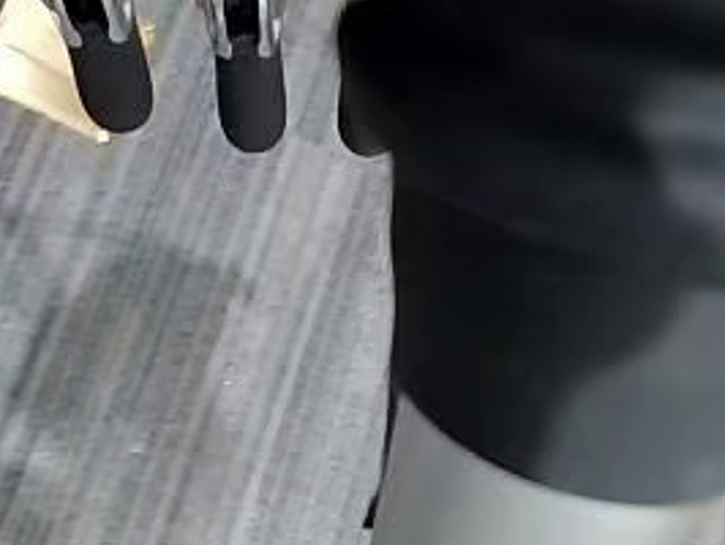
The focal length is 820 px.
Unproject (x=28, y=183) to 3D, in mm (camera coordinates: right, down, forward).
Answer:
(-258, -67, 641)

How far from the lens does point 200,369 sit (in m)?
0.653

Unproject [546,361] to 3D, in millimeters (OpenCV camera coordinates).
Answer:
(18, 9, 78)

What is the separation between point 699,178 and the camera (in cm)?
6.5

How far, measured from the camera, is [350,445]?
26.81 inches

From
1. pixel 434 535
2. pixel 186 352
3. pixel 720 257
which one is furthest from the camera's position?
pixel 186 352

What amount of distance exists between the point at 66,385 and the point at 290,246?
0.703 ft

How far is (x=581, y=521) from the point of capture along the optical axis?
0.276 ft

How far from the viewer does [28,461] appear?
59.4cm

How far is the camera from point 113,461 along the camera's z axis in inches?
24.17

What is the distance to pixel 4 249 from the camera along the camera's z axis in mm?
624

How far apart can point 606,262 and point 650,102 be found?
0.046ft

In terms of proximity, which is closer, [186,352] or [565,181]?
[565,181]

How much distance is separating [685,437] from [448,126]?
3.8 cm

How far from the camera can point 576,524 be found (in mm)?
84

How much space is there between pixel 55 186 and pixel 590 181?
2.089 feet

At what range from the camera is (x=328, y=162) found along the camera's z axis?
28.98 inches

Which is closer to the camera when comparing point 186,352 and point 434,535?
point 434,535

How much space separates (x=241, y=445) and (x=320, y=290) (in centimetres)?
14.9

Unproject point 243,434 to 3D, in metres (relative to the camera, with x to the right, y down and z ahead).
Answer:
(-0.096, 0.132, 0.654)

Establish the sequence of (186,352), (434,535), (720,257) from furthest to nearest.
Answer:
(186,352) → (434,535) → (720,257)
